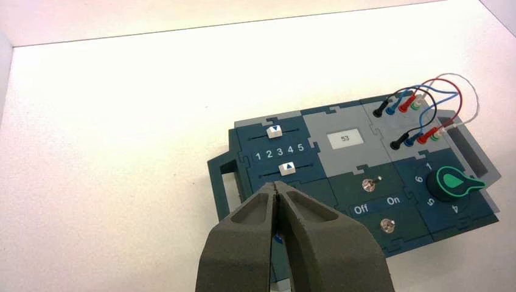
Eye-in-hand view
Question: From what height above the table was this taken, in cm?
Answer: It's 40.2 centimeters up.

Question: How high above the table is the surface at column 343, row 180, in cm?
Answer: It's 8.4 centimeters up.

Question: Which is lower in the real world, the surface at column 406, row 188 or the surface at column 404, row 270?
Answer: It's the surface at column 404, row 270.

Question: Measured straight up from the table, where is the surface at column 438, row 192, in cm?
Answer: It's 9.5 centimeters up.

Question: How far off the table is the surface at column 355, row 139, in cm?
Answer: Its height is 8.2 centimeters.

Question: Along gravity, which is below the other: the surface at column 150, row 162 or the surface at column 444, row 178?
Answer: It's the surface at column 150, row 162.

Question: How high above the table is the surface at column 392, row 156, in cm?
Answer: It's 8.2 centimeters up.

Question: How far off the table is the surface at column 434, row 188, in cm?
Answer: It's 9.3 centimeters up.

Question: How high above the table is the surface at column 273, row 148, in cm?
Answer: Its height is 8.5 centimeters.

